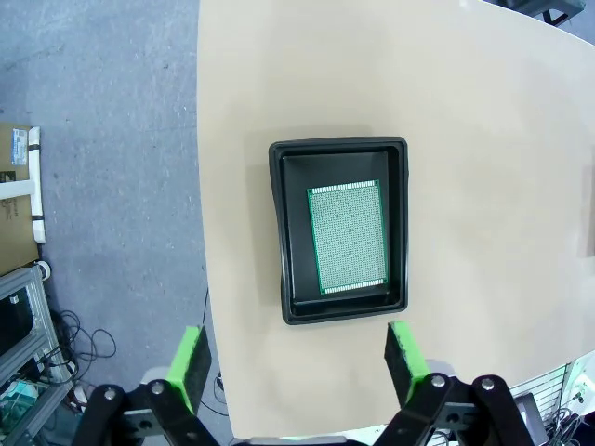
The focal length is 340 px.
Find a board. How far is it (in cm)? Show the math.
Position in the image: (347, 237)
Endpoints: (342, 183), (355, 288)
Size in pixels = √((355 - 342)² + (288 - 183)²) = 106 px
True size ≈ 11.8 cm
Distance = focal length · true size / size in pixels = 340 · 11.8 / 106 = 37.8 cm
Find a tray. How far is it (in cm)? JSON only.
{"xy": [296, 237], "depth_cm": 35.5}
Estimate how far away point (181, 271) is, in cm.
123.4
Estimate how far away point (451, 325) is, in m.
0.402
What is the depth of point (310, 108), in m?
0.337
